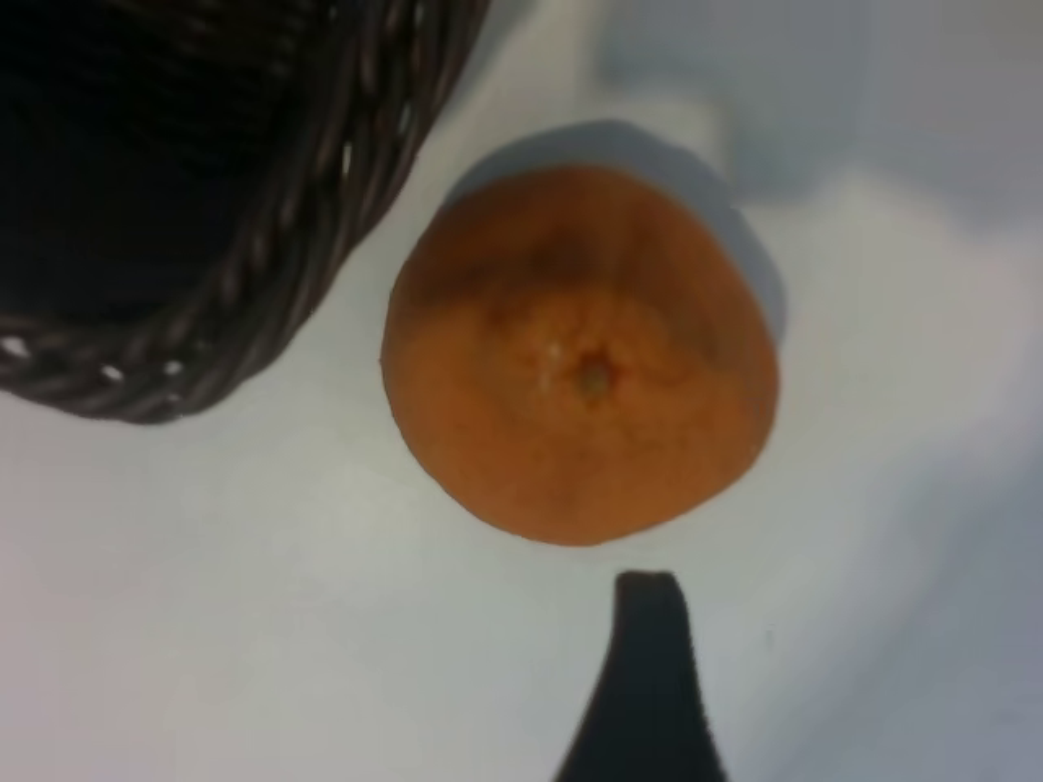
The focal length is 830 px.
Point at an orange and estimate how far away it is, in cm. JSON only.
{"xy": [580, 373], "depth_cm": 17.5}
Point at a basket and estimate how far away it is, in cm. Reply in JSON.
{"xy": [204, 150], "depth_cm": 22.2}
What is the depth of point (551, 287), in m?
0.18
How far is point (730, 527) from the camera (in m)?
0.24
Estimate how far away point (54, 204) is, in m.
0.18
